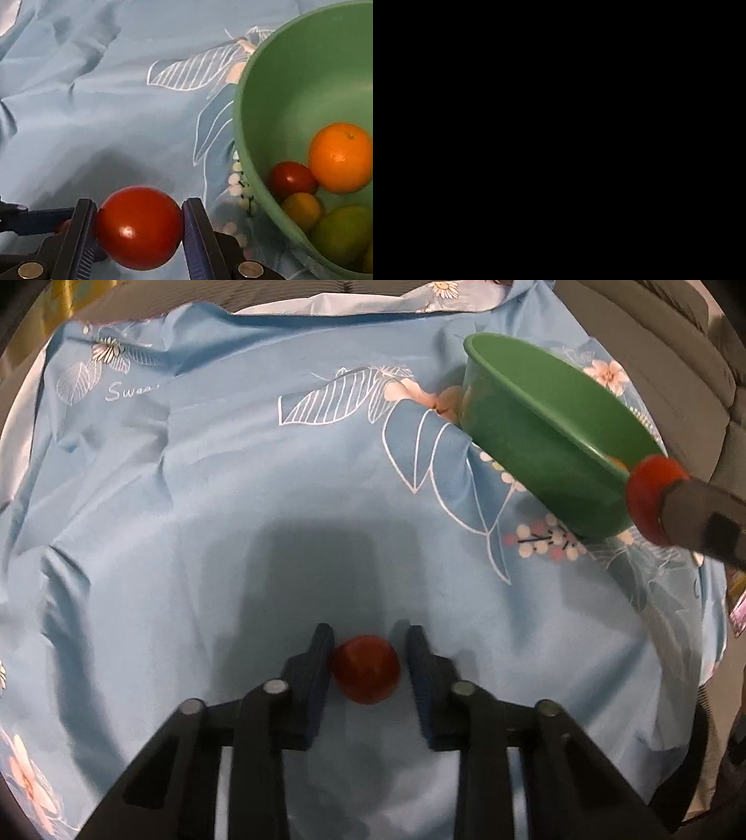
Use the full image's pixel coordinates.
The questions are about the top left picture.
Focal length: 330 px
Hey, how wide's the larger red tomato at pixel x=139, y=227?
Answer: 3.1 centimetres
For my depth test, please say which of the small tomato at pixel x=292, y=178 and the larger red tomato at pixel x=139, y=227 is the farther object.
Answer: the small tomato
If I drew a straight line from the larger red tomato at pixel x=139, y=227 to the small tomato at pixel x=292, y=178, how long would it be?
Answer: 12.7 centimetres
